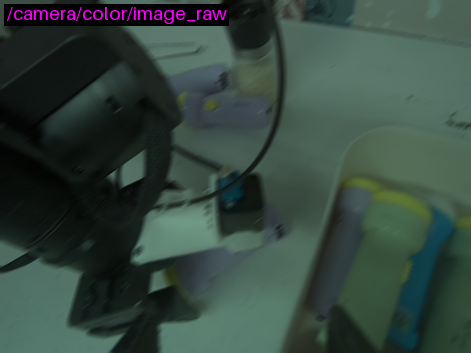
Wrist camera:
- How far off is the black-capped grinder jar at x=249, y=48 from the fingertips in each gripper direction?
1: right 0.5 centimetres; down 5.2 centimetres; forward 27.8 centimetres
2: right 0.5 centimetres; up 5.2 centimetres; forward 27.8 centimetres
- 2
